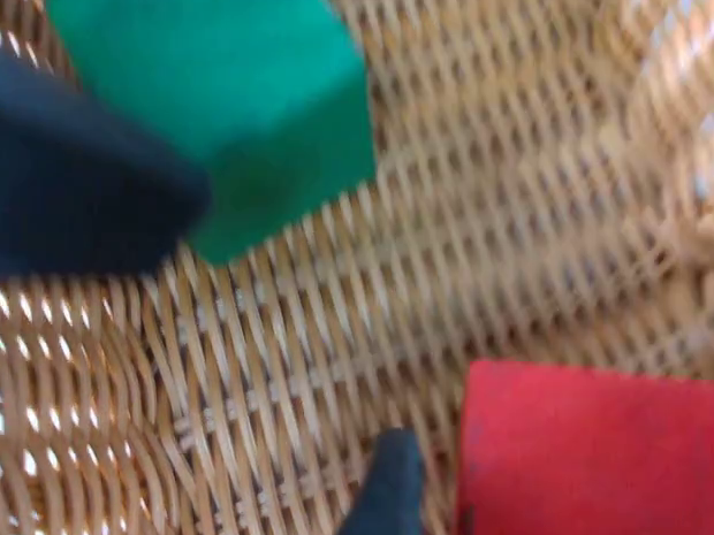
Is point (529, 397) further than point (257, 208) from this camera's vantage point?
No

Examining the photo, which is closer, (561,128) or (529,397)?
(529,397)

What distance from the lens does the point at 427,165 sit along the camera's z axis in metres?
0.183

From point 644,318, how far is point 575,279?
18 mm

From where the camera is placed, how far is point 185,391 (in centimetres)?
17.1

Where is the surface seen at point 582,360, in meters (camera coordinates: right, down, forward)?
(0.053, 0.022, 0.166)

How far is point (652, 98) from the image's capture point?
0.570ft

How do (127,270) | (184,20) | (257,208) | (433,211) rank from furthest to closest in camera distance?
(433,211) > (257,208) > (184,20) > (127,270)

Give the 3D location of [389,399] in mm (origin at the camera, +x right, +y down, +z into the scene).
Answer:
(8, 32, 168)

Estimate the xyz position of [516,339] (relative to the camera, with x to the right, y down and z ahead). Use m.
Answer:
(0.038, 0.018, 0.169)

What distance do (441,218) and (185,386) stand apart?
76 millimetres

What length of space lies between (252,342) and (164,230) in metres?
0.079

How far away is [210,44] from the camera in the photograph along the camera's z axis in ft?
0.442

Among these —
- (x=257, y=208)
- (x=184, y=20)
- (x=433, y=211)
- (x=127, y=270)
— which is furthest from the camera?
(x=433, y=211)

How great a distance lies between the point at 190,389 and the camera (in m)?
0.171

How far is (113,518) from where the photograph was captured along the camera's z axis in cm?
14.4

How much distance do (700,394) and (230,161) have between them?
92 mm

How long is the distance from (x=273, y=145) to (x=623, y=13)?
0.329 ft

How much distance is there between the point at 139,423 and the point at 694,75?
0.150 m

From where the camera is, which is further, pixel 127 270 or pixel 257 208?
pixel 257 208

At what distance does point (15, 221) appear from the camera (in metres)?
0.085

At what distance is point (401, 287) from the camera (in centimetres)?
17.5

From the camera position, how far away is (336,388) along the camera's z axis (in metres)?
0.170
